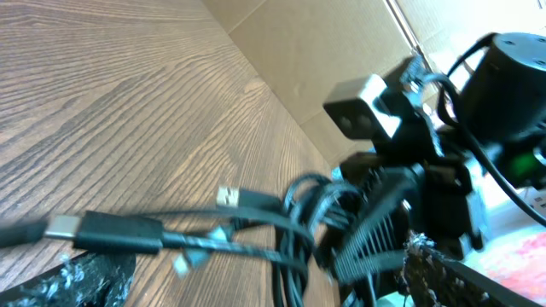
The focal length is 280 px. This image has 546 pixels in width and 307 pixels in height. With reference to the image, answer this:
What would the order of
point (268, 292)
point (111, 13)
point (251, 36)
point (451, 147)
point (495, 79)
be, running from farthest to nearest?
point (251, 36) → point (111, 13) → point (268, 292) → point (451, 147) → point (495, 79)

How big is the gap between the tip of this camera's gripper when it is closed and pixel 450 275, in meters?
0.053

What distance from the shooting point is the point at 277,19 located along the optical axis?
82.9 centimetres

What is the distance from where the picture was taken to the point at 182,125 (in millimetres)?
385

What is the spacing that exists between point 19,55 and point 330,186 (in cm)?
28.6

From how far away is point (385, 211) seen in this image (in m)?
0.173

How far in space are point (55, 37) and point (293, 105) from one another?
0.715m

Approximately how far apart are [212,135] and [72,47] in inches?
8.10

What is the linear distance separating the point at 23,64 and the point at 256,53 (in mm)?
703

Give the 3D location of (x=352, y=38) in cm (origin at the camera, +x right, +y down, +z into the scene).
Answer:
(23.8, -34.7, 83.2)

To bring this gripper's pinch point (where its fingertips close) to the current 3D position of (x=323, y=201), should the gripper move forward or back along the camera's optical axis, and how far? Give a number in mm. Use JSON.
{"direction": "forward", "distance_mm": 63}

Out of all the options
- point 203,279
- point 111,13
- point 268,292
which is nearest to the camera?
point 203,279

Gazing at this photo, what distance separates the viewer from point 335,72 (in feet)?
2.879

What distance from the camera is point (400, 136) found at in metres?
0.196

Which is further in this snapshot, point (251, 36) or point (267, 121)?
point (251, 36)

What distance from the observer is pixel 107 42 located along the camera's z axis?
0.349 metres

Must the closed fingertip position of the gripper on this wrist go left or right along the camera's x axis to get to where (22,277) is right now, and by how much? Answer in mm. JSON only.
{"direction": "left", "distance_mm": 147}

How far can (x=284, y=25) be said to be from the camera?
834 millimetres

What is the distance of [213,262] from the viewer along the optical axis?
293 mm

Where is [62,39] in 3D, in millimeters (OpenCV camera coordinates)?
(-223, -121, 290)

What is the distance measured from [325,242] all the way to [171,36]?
19.46 inches

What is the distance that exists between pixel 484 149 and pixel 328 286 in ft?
1.165

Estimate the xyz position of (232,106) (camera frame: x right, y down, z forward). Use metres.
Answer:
(-0.085, -0.099, 0.574)

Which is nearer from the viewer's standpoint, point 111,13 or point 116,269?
point 116,269

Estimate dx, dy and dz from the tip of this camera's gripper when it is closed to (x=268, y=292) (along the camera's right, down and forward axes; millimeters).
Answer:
(-6, 136, 242)

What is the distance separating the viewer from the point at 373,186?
0.614ft
